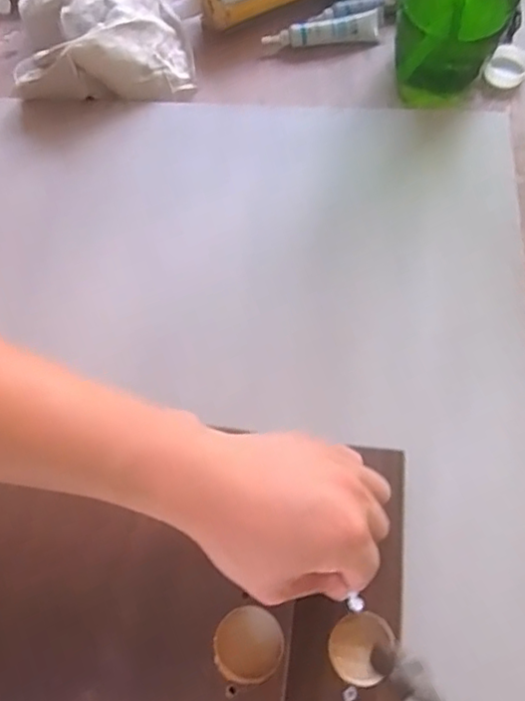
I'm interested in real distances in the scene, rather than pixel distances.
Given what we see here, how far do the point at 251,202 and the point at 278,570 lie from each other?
283 mm

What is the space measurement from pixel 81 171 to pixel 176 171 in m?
0.082

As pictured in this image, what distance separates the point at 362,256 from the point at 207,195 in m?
0.132

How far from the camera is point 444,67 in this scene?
50.4 cm

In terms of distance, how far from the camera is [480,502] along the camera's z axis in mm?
375

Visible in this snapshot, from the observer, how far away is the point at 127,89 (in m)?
0.494

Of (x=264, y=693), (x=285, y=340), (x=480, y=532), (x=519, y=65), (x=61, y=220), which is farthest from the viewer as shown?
(x=519, y=65)

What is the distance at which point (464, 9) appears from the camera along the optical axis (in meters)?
0.471

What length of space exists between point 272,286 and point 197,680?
0.260m

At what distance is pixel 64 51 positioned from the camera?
46.6 centimetres

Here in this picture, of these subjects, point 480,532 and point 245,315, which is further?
point 245,315

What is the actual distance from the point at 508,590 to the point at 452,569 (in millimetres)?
34

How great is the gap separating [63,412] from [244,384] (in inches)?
6.52

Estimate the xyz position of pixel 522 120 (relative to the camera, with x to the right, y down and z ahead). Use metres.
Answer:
(0.225, -0.199, 0.500)

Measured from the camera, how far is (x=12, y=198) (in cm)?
46.9

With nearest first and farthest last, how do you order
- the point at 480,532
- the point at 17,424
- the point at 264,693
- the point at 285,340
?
the point at 17,424 < the point at 264,693 < the point at 480,532 < the point at 285,340

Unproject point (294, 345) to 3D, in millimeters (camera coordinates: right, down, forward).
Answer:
(23, -4, 413)

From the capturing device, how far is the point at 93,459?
258 mm

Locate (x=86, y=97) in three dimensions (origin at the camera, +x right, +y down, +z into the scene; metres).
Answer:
(-0.152, -0.218, 0.498)

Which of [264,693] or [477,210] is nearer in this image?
[264,693]

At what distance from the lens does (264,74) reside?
21.02 inches

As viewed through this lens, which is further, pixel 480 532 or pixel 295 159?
pixel 295 159

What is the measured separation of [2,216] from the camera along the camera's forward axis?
46.3cm
